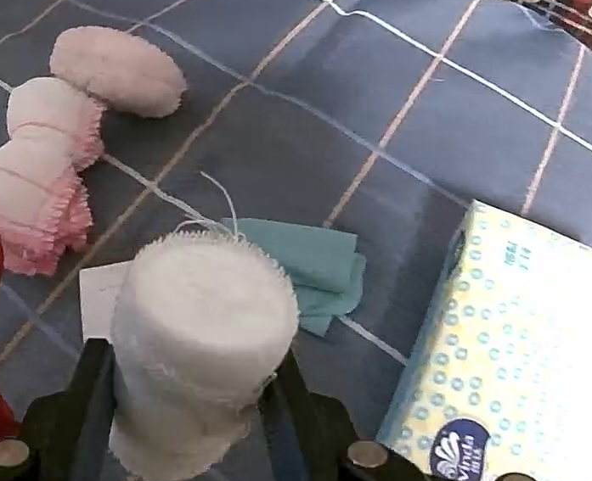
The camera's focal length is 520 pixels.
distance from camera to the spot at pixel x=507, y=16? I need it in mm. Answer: Maybe 341mm.
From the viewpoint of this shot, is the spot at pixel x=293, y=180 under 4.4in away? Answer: no
